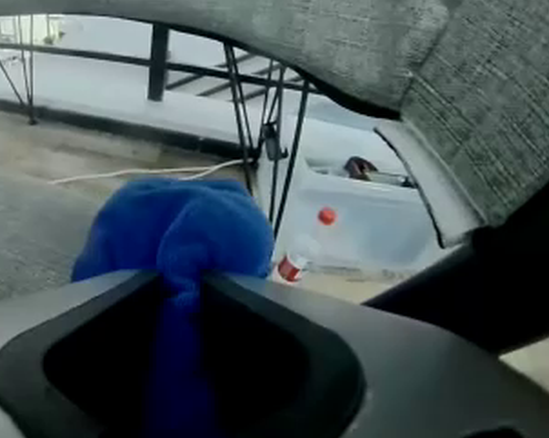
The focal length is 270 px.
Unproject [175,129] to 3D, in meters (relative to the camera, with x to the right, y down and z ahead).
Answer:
(-0.323, -0.291, 0.841)

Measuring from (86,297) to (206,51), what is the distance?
1009mm

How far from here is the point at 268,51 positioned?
12.6 centimetres

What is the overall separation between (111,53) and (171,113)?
1.132ft

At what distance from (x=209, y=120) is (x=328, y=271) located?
2.006 ft

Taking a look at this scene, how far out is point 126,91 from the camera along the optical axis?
87.6 centimetres

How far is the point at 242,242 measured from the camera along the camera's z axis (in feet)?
0.410

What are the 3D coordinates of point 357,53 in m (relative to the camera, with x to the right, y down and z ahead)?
(0.037, -0.062, 0.100)

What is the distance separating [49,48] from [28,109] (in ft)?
0.887

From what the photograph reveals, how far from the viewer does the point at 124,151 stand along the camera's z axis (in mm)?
783

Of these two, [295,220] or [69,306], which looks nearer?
[69,306]

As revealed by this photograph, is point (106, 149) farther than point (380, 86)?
Yes

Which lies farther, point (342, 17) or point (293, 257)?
point (293, 257)

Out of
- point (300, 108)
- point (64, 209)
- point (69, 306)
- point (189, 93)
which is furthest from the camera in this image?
point (189, 93)

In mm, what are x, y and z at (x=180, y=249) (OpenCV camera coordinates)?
(-37, 14, 109)

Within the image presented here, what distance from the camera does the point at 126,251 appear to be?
0.110 metres

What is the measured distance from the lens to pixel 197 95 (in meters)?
0.983

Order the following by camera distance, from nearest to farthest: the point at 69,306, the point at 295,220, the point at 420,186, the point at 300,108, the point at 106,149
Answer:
the point at 69,306
the point at 420,186
the point at 300,108
the point at 295,220
the point at 106,149

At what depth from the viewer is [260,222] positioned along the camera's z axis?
0.135 meters

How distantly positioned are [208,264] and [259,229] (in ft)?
0.100

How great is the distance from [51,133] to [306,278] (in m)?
0.932

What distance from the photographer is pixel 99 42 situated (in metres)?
0.731

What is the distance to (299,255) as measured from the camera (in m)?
0.614
